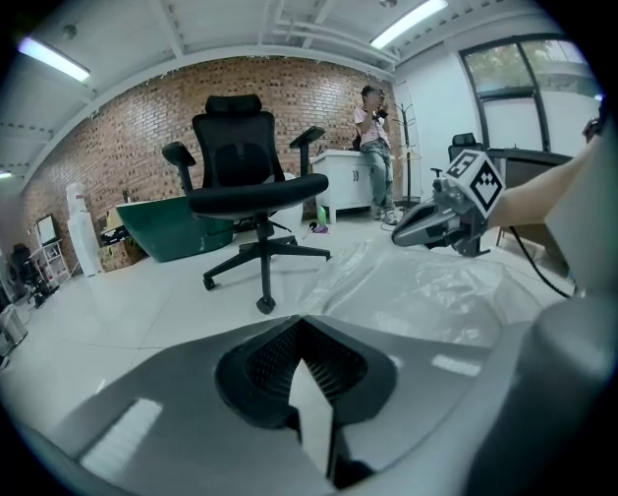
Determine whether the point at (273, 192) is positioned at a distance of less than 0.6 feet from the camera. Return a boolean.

false

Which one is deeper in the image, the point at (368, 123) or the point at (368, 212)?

point at (368, 212)

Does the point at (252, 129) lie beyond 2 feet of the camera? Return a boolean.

true

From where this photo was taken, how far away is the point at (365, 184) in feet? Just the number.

5.4

